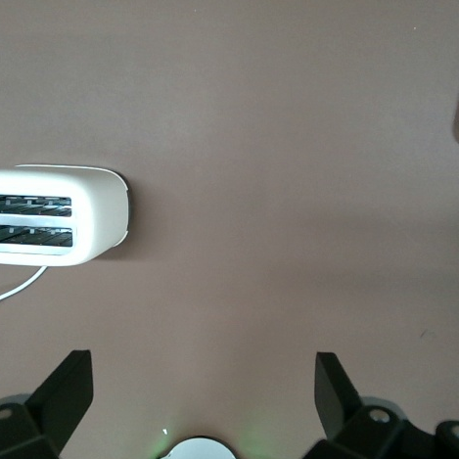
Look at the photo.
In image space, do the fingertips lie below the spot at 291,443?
No.
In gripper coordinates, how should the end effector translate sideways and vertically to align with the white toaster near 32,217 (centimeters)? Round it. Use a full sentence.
The sideways and vertical offset from the gripper's axis to the white toaster near 32,217 is 26 centimeters to the left and 5 centimeters up.
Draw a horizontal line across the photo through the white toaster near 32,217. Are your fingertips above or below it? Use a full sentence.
In the photo, the fingertips are below the white toaster near 32,217.
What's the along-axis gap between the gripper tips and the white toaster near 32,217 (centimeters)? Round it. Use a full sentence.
Moving straight along its axis, the tool tip reaches the level of the white toaster near 32,217 after 36 centimeters.
